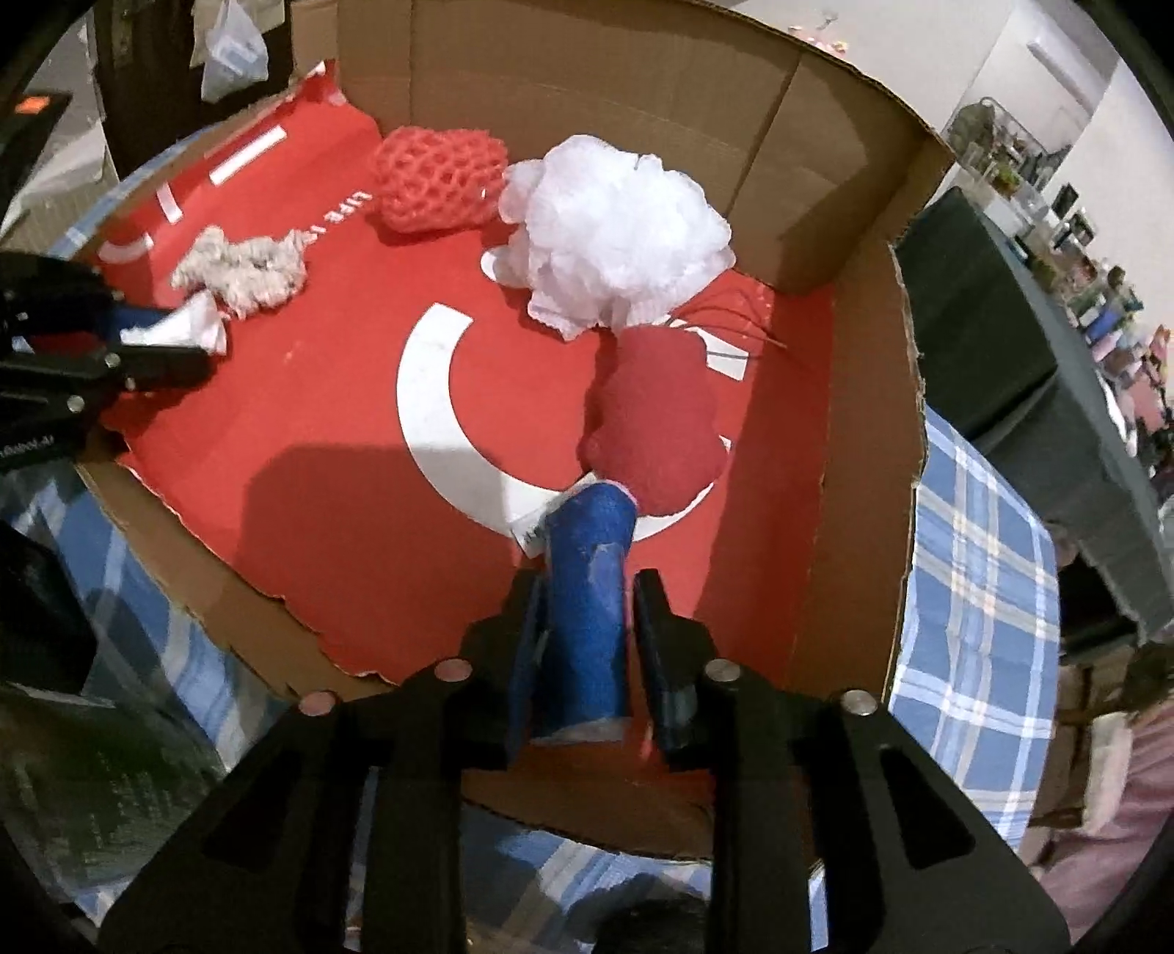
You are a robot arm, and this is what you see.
Hey, how wide's the blue roll at (x=580, y=690)? [m] Tell me briefly. In reality, the blue roll at (x=580, y=690) is 0.019 m wide.
If I'm looking through this camera, how far away is the pale soft toy at (x=617, y=240)? [m] Answer in a sentence. The distance between the camera and the pale soft toy at (x=617, y=240) comes out to 0.148 m.
